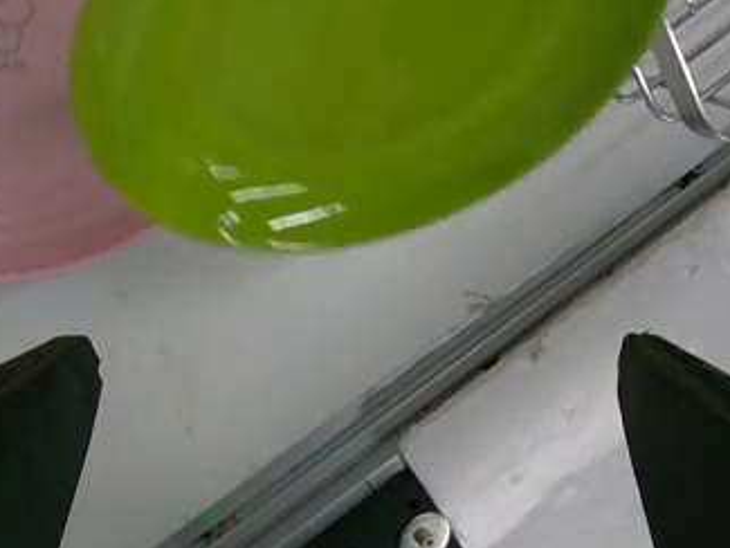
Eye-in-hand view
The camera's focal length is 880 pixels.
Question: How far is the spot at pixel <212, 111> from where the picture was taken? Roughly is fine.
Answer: 22 centimetres

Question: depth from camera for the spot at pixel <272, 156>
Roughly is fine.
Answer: 25 centimetres

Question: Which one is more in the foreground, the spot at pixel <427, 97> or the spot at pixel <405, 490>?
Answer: the spot at pixel <427, 97>

